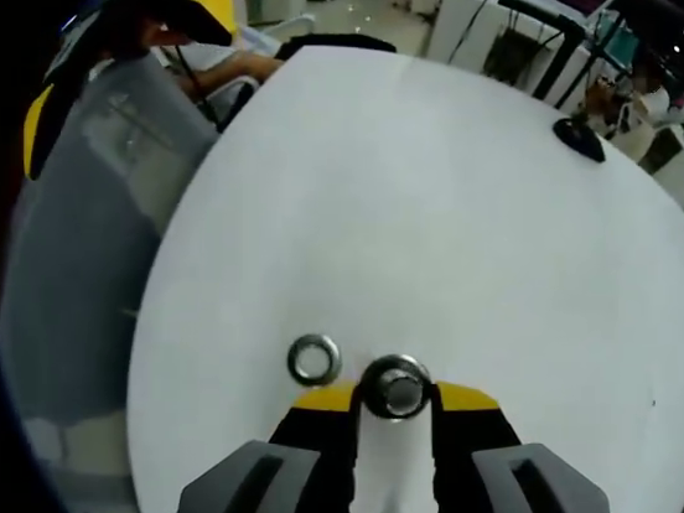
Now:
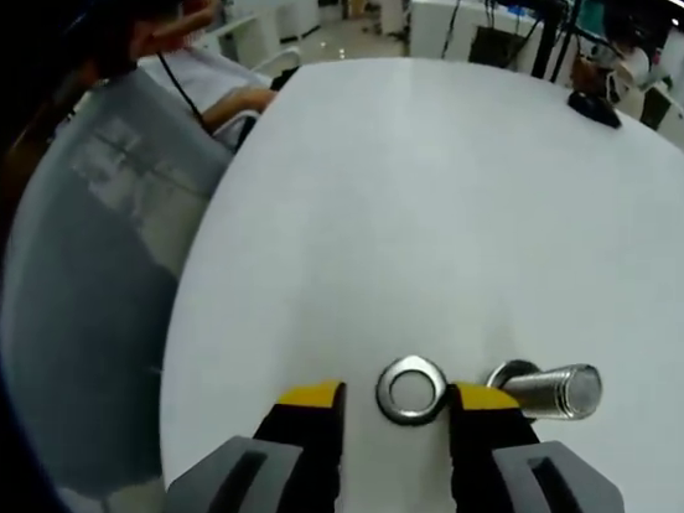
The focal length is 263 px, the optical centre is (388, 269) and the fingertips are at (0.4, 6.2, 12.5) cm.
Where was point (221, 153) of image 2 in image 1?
[207, 131]
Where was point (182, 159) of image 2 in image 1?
[173, 133]
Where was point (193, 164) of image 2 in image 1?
[182, 138]
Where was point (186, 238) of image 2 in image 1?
[172, 196]
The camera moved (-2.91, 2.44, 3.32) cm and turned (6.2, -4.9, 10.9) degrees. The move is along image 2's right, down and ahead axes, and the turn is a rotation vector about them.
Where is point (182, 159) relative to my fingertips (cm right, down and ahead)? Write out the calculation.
In image 1: (173, 133)
Lens distortion: noticeable, but triangulation still works here
Corrected for the turn = (173, 133) rotated by (-6.2, 4.9, -10.9) degrees = (199, 210)
Parallax in y = 210 - 159 = 51 px
Pixels from centre = 210 - 269 = -59 px
Depth = (focal length × move down - pixels from centre × move ahead) / parallax = (263 × 2.44 - (-59) × 3.32) / 51 = (641.72 - (-195.88)) / 51 = 837.6 / 51 = 16.4 cm
Right of the camera ≈ -18.3 cm
Down from the camera ≈ -9.8 cm
From the fingertips = (right, down, depth) - fingertips = (-18.3, -9.8, 16.4) - (0.4, 6.2, 12.5) = (-18.7, -16.0, 3.9) cm
Is that point where the fingertips would close? no
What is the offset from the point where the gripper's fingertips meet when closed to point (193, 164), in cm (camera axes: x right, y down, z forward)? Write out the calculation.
In image 1: (182, 138)
Lens distortion: noticeable, but triangulation still works here
Corrected for the turn = (182, 138) rotated by (-6.2, 4.9, -10.9) degrees = (207, 213)
Parallax in y = 213 - 164 = 49 px
Pixels from centre = 213 - 269 = -56 px
Depth = (focal length × move down - pixels from centre × move ahead) / parallax = (263 × 2.44 - (-56) × 3.32) / 49 = (641.72 - (-185.92)) / 49 = 827.64 / 49 = 16.9 cm
Right of the camera ≈ -17.0 cm
Down from the camera ≈ -9.3 cm
From the fingertips = (right, down, depth) - fingertips = (-17.0, -9.3, 16.9) - (0.4, 6.2, 12.5) = (-17.4, -15.5, 4.4) cm
Is that point where the fingertips would close? no
